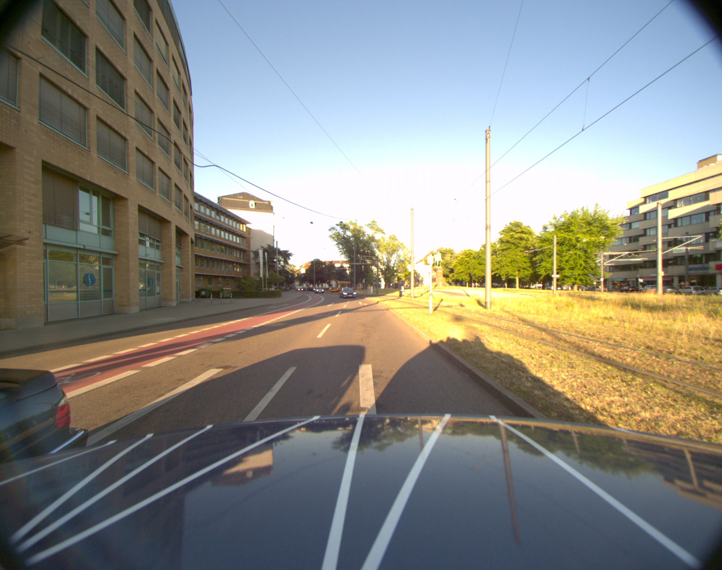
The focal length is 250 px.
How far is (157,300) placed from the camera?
19.5 meters

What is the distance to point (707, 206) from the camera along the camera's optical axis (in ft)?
155

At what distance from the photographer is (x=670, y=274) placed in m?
53.0

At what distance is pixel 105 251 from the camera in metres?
14.1

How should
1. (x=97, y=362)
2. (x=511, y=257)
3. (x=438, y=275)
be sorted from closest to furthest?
(x=97, y=362) → (x=511, y=257) → (x=438, y=275)

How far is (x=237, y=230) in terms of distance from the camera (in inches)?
2005

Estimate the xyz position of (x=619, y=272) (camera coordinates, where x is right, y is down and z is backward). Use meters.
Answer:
(75.60, -4.51, -74.44)

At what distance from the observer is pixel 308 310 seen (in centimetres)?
1884

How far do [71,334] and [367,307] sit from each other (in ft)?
50.1

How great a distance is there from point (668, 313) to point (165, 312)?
28788 mm

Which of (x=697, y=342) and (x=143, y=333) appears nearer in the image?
(x=697, y=342)

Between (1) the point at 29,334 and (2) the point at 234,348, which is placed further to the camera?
(1) the point at 29,334

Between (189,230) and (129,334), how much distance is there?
19.0 meters

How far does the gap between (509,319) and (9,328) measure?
20.3m

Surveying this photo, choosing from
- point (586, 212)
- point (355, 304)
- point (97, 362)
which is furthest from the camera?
point (586, 212)

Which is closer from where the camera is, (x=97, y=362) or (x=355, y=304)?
(x=97, y=362)

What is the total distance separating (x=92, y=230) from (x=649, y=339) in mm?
26010

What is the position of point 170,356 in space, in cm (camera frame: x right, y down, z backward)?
(-502, 180, -663)

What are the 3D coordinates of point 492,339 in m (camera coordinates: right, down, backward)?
(3.74, 1.48, -7.26)

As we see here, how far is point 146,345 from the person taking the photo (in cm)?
808

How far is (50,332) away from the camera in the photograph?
31.7 feet

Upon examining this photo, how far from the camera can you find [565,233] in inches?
1794

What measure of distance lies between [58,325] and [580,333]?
20855 mm
